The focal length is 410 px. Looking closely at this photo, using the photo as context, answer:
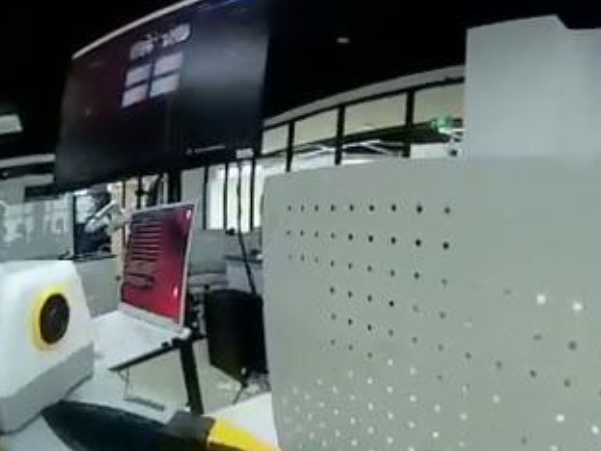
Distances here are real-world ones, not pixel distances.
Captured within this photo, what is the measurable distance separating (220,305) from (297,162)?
3.246m

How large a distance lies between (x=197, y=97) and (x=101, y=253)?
14.188 feet

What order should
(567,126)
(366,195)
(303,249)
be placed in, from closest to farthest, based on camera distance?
(366,195) < (303,249) < (567,126)

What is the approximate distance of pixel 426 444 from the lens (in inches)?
11.46

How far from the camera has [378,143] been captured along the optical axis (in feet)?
14.706

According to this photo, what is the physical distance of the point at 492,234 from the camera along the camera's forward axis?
0.811 ft

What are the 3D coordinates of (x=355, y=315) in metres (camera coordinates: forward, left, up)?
(0.361, -0.049, -0.081)

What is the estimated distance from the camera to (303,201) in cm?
42.5

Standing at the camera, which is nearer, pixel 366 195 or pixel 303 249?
pixel 366 195

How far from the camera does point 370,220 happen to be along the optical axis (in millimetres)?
342

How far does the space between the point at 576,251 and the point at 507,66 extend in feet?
9.424

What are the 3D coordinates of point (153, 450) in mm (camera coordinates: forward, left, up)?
(176, 83, -103)

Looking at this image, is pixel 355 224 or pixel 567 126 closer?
pixel 355 224

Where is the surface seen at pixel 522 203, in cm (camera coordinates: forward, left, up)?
(22.9, -13.6, 1.8)

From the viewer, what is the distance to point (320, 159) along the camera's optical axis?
526.7 centimetres

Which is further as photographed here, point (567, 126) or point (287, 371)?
point (567, 126)

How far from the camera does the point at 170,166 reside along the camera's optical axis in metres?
0.735

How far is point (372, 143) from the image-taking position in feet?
14.960

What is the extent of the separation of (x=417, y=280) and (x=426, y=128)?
392.7 cm

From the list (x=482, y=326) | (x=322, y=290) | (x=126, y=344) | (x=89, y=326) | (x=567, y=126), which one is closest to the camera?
(x=89, y=326)

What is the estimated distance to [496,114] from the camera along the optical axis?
2.572m

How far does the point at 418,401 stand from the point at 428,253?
123 millimetres

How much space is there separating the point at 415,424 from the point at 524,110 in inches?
105.63
